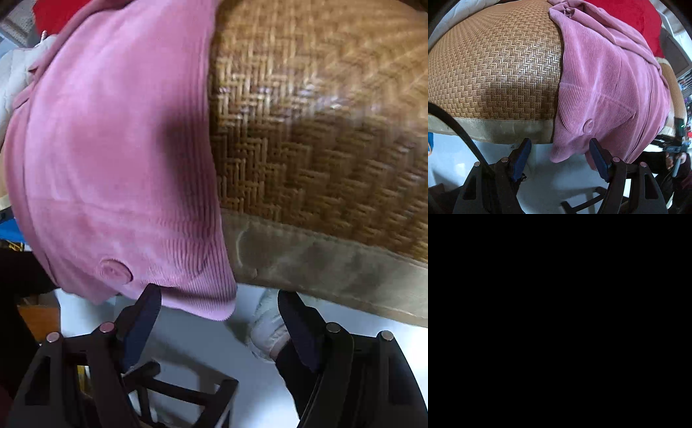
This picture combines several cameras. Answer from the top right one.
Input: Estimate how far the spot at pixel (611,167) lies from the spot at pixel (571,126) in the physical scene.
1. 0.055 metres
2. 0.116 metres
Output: 1.
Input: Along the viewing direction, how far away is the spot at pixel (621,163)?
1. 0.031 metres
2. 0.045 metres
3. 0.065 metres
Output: 3.
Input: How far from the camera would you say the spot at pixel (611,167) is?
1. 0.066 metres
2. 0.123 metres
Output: 1.
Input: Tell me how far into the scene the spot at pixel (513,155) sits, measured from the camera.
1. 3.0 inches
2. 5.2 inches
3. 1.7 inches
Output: 1.
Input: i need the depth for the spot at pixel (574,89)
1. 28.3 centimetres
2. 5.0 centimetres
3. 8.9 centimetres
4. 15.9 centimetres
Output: 3.
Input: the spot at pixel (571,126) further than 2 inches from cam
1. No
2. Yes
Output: 2.
